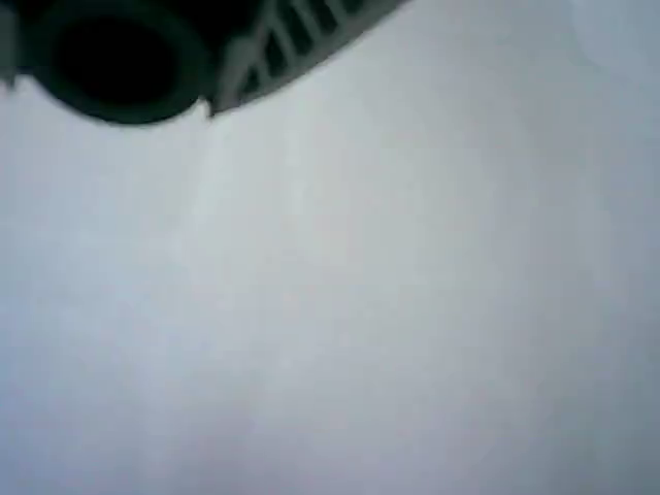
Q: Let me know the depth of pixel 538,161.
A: 197 millimeters
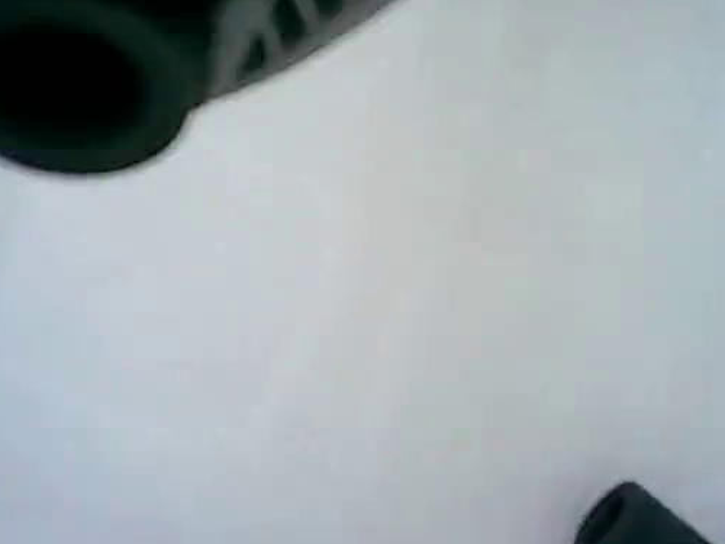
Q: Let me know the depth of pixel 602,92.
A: 274 millimeters
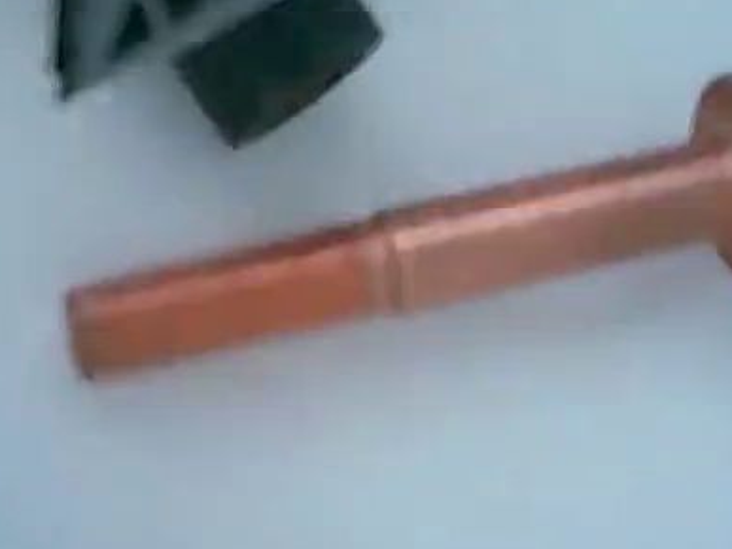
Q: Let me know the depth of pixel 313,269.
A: 167 millimeters
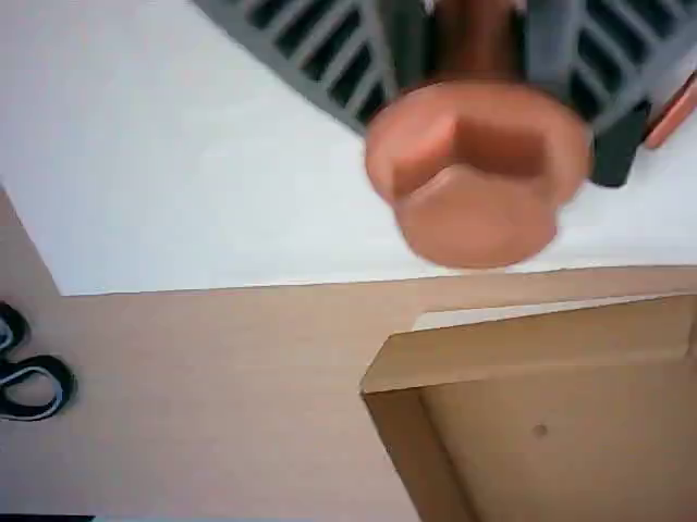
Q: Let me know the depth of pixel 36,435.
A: 307 millimeters
